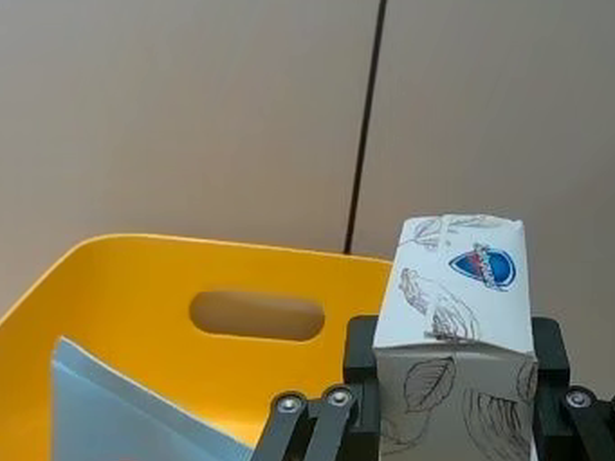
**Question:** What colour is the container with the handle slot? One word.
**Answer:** Yellow

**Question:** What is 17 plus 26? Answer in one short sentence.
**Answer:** 17 plus 26 is 43.

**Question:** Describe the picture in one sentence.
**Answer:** A gripper holds a small white box with leaf drawings and a blue logo beside a yellow bin with a light blue item in it.

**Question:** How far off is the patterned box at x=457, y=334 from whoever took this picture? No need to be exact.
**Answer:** about 15cm

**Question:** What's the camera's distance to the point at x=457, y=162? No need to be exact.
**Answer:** about 41cm

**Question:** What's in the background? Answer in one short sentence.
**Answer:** There is a plain beige-grey surface with a thin dark line across it.

